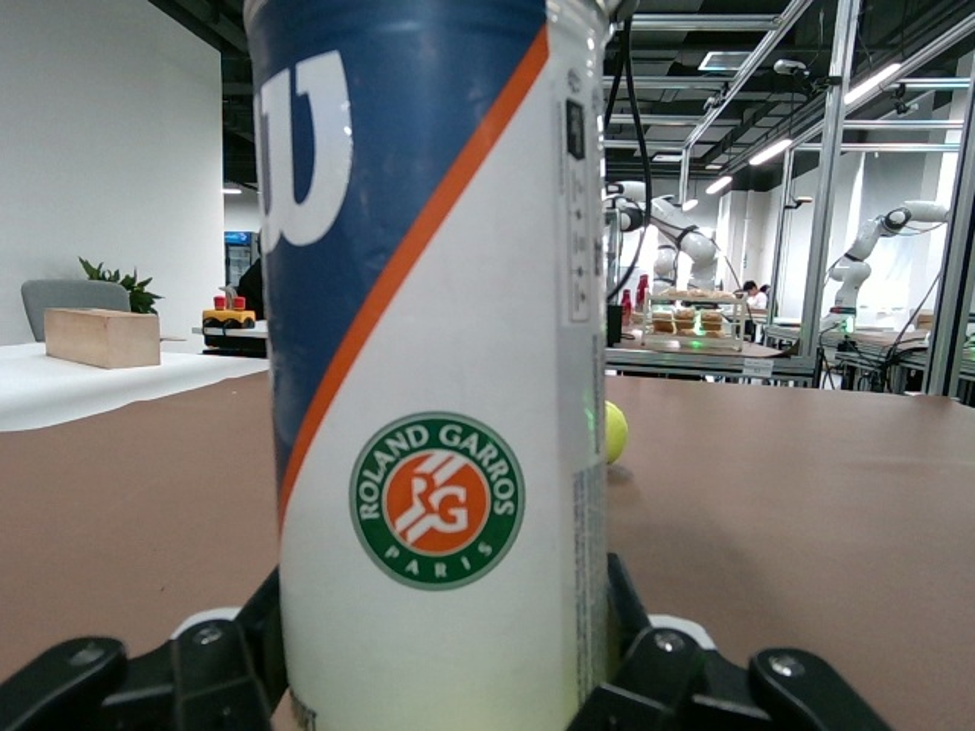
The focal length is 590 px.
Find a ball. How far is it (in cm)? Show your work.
Position in the image: (620, 425)
Edge pixels: (616, 405), (616, 459)
Apparent size = 459 - 405 = 54 px
Real size ~ 4.7 cm
Distance = focal length * real size / apparent size = 590 * 4.7 / 54 = 51.4 cm
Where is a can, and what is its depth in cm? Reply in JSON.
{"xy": [431, 153], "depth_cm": 8.9}
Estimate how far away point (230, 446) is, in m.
0.561
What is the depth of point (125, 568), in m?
0.317
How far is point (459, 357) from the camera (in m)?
0.093
